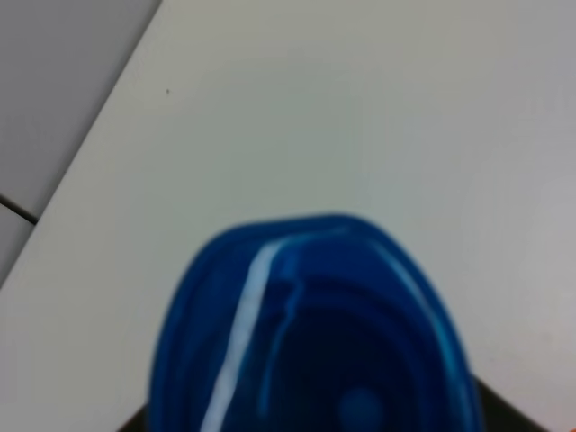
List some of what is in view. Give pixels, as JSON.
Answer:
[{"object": "blue cap", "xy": [316, 333]}]

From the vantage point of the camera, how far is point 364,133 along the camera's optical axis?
0.256 metres

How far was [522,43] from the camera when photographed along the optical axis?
265mm

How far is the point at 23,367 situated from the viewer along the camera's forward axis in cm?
23.9

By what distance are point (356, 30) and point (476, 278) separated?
140mm

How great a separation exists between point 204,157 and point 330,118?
0.064 metres

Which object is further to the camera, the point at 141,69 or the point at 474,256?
the point at 141,69

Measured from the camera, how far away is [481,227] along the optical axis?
0.229m

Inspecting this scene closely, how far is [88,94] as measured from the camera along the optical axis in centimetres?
29.2

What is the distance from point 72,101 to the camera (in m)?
0.284

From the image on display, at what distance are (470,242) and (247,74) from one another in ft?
0.456

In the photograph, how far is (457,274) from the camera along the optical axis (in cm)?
22.2

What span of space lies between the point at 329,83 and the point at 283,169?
0.170ft

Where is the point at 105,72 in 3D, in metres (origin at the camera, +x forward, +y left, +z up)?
(0.297, 0.101, 0.079)

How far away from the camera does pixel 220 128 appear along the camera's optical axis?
27.1 cm

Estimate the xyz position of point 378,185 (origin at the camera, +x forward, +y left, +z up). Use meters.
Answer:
(0.243, -0.038, 0.015)
